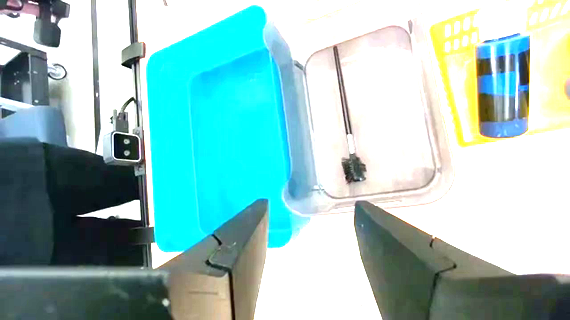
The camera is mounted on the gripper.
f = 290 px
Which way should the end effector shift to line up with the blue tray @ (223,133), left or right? Going by the photo, left.
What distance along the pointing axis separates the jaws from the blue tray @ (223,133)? Around 29.2 centimeters forward.
